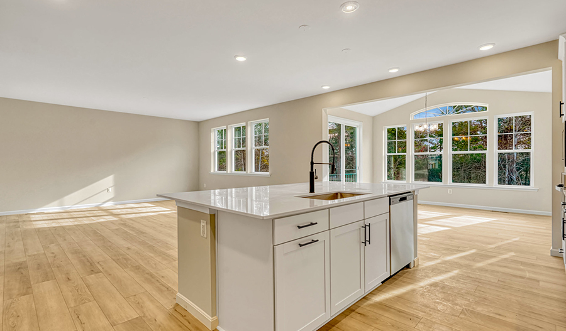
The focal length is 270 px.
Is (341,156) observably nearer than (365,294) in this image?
No

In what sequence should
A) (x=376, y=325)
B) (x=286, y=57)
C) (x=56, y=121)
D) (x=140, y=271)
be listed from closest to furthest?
(x=376, y=325) → (x=140, y=271) → (x=286, y=57) → (x=56, y=121)

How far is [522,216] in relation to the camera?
219 inches

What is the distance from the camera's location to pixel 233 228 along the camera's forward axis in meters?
1.71

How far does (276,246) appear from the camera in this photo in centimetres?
149

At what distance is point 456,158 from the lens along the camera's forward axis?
22.8ft

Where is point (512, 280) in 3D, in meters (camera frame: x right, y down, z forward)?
(2.21, 1.11, 2.59)

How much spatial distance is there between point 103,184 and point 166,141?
2060mm

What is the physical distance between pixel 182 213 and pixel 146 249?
1907 mm

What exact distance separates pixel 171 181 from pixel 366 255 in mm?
7462

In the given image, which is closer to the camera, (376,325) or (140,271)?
(376,325)

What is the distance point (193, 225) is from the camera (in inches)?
78.2

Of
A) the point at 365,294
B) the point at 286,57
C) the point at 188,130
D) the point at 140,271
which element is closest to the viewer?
the point at 365,294

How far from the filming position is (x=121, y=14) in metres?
2.55

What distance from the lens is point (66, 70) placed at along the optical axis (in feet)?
13.3

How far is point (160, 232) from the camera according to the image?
437 centimetres

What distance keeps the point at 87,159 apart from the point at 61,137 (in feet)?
2.33

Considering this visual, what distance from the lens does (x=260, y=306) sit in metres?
1.54

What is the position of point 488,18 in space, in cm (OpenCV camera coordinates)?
(205, -147, 268)

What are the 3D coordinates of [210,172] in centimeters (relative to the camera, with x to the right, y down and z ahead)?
(-228, 22, 852)

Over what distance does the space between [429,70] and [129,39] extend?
415cm

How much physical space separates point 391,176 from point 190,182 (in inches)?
251

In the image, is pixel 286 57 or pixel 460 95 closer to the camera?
pixel 286 57
